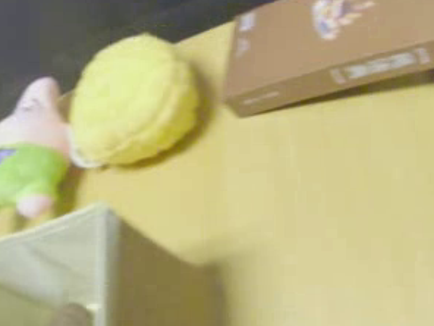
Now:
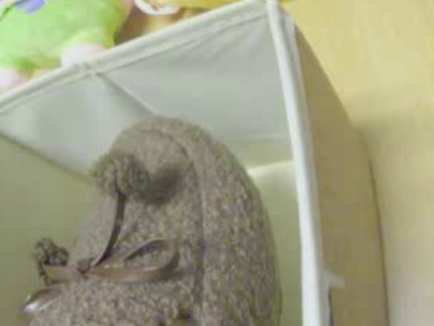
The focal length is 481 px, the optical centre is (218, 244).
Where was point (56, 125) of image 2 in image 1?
[6, 268]
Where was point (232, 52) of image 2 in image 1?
[89, 235]
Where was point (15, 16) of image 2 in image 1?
out of view
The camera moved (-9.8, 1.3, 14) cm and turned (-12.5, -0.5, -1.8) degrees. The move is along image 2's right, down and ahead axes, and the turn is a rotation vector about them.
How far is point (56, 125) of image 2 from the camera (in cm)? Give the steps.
Same point in image 1: (6, 268)
Lens distortion: too large to triangulate
Estimated depth ≈ 27.1 cm
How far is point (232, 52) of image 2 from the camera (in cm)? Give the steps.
Same point in image 1: (89, 235)
Lens distortion: too large to triangulate
Estimated depth ≈ 20.3 cm
